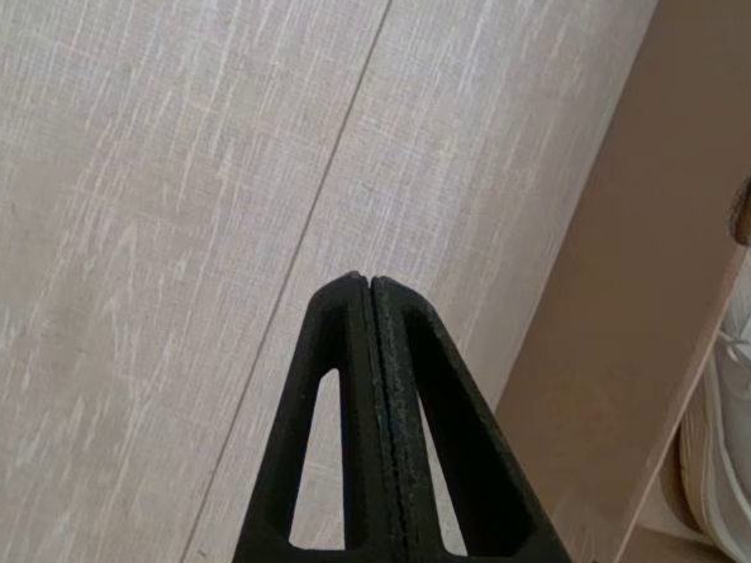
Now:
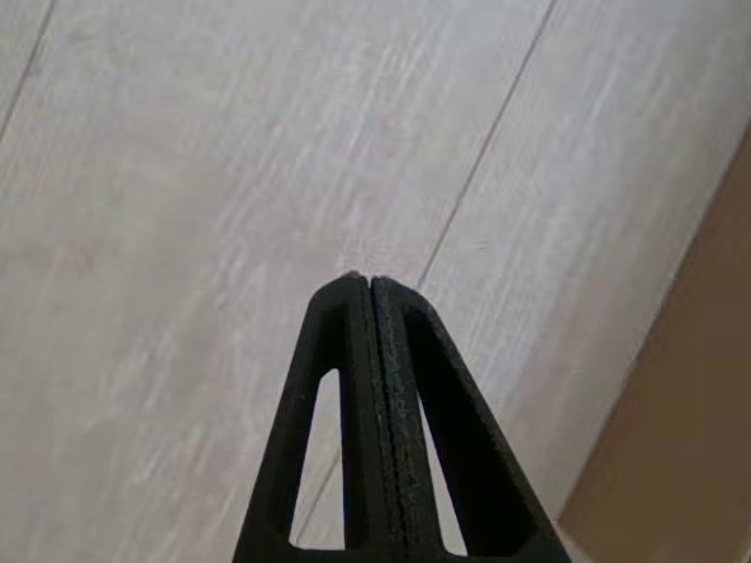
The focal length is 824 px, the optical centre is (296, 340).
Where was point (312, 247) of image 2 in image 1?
[183, 201]
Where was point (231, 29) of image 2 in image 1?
out of view
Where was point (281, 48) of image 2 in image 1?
out of view
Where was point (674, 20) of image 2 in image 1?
out of view
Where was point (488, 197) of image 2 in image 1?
[370, 134]
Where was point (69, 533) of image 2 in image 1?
out of view
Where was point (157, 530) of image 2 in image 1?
[49, 513]
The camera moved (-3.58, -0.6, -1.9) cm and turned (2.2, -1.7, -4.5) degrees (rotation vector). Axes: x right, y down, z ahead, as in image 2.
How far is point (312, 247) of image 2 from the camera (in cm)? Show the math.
Same point in image 1: (183, 201)
Lens distortion: small
Without the rotation = (183, 201) rotated by (-2.2, 1.7, 4.5) degrees = (218, 226)
Disparity in x = 218 - 312 = -94 px
Pixels from centre = 218 - 296 = -78 px
Depth = (focal length · move right - pixels from centre · move ahead) / disparity = (824 · (-3.58) - (-78) · (-1.9)) / (-94) = (-2949.92 - 148.2) / (-94) = -3098.12 / (-94) = 33.0 cm
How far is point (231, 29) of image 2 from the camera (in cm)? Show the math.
Same point in image 1: out of view, so can't triangulate
Estimated depth ≈ 31.5 cm
